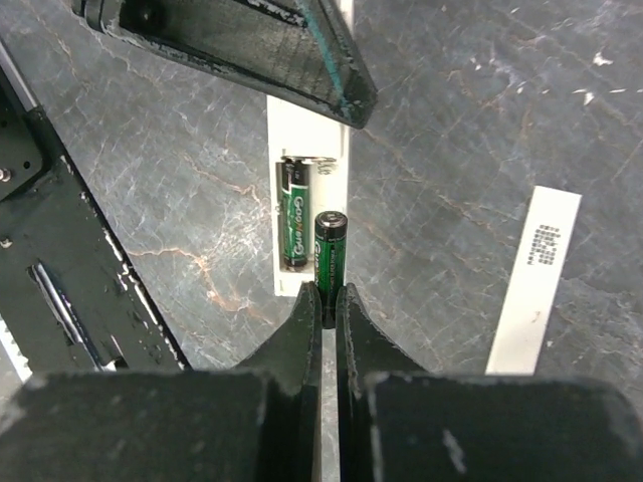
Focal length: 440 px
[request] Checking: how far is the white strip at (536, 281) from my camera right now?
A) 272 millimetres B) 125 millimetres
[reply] A
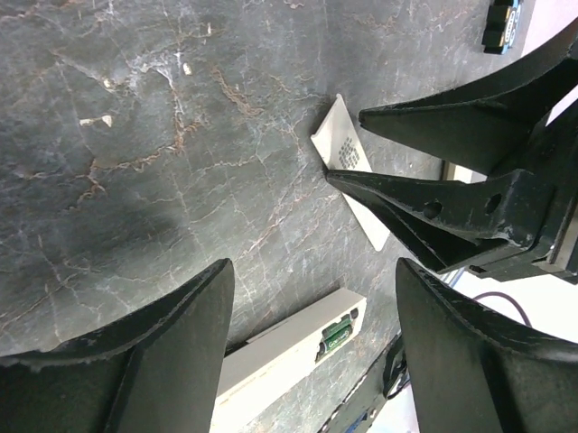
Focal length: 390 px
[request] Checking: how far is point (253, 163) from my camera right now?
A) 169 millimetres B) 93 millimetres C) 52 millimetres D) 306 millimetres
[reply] A
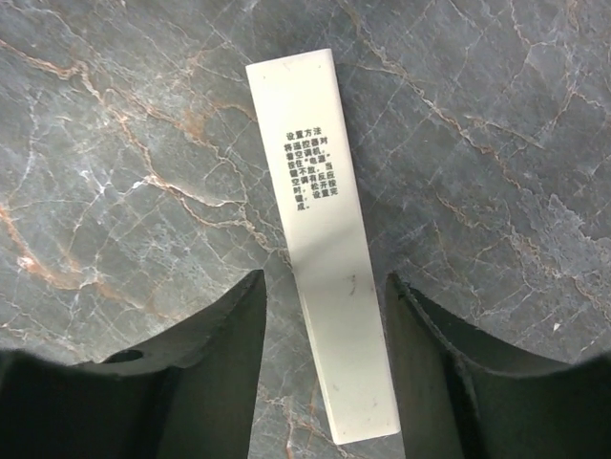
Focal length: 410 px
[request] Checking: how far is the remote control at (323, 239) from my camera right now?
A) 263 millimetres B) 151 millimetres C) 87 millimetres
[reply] B
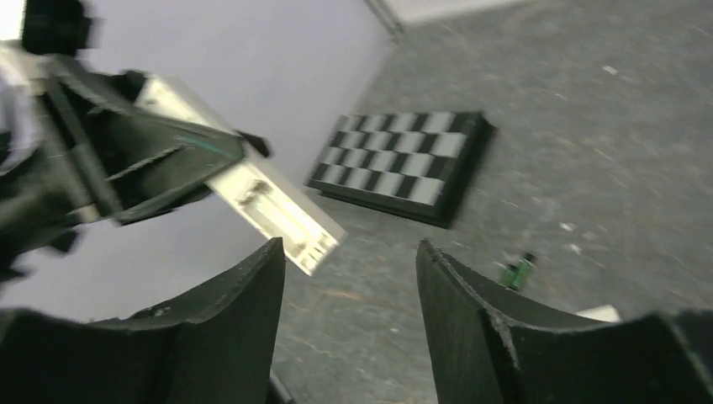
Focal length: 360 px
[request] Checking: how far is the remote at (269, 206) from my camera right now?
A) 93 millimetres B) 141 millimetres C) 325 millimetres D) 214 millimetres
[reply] D
